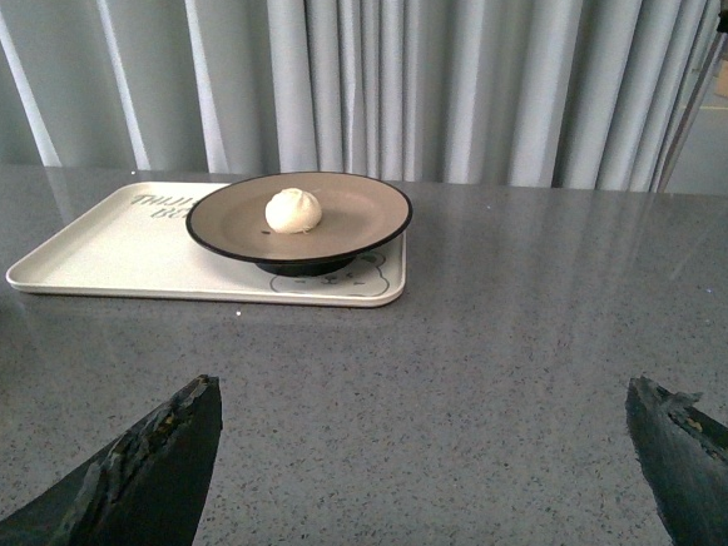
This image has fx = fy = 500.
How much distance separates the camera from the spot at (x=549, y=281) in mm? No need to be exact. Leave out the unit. 481
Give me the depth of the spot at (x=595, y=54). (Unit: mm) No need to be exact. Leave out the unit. 612
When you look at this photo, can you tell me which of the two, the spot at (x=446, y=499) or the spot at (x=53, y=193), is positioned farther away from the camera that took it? spot at (x=53, y=193)
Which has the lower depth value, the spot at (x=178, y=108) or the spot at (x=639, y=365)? spot at (x=639, y=365)
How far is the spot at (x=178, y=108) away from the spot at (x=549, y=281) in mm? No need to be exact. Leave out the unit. 563
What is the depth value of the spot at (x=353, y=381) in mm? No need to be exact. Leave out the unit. 357
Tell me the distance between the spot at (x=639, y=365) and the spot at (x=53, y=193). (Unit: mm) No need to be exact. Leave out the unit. 703
